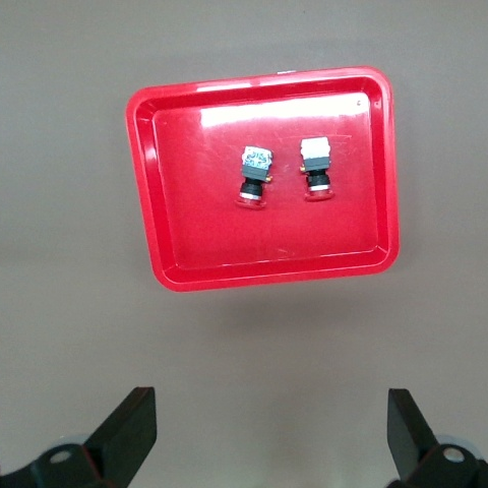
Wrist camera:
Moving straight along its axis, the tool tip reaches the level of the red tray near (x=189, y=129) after 36.6 cm.
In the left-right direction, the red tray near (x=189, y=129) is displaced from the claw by 13.2 cm left.
